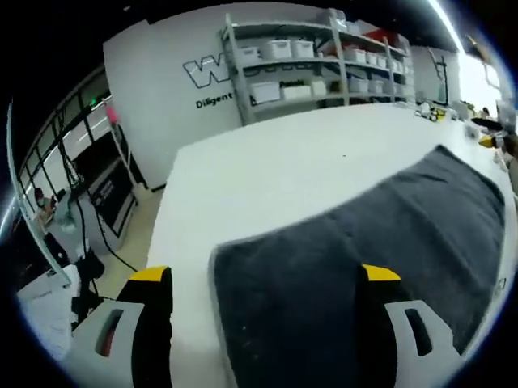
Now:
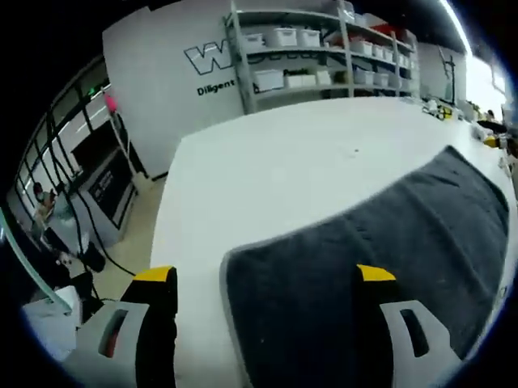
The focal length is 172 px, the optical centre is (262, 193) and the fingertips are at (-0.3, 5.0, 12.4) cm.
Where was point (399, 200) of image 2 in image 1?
[385, 198]
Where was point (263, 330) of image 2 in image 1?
[251, 324]
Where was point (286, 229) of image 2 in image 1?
[273, 226]
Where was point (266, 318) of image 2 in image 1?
[254, 312]
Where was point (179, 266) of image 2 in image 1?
[173, 266]
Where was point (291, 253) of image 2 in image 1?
[276, 247]
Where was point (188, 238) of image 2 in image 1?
[184, 238]
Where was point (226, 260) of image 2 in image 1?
[214, 254]
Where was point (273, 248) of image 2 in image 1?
[260, 243]
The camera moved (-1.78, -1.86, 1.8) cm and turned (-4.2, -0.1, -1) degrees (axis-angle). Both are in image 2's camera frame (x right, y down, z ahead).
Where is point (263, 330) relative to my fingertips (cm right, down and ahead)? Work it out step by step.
Same point in image 1: (251, 324)
Lens distortion: too large to triangulate
Depth by eye ≈ 13.5 cm
Right of the camera ≈ 0.1 cm
Down from the camera ≈ 14.1 cm
Offset = (right, down, depth) − fingertips = (0.1, 14.1, 13.5) − (-0.3, 5.0, 12.4) = (0.4, 9.1, 1.1) cm
If I closed now, would that point be between the fingertips? no
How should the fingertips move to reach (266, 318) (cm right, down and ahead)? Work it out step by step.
Same point in image 1: (254, 312)
Lens distortion: too large to triangulate
Depth by eye ≈ 14.5 cm
Right of the camera ≈ 0.5 cm
Down from the camera ≈ 13.2 cm
Offset = (right, down, depth) − fingertips = (0.5, 13.2, 14.5) − (-0.3, 5.0, 12.4) = (0.8, 8.2, 2.1) cm
If I closed now, would that point be between the fingertips? no
